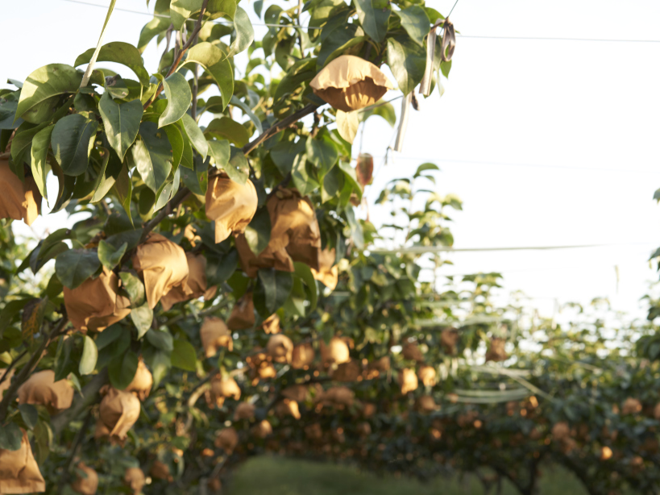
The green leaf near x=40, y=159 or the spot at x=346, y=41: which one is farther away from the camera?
spot at x=346, y=41
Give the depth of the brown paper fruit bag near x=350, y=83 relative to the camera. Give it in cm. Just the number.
106.3
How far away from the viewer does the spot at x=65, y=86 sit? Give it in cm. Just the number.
99.2
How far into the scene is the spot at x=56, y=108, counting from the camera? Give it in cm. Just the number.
102.4
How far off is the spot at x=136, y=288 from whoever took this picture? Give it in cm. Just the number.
115.5
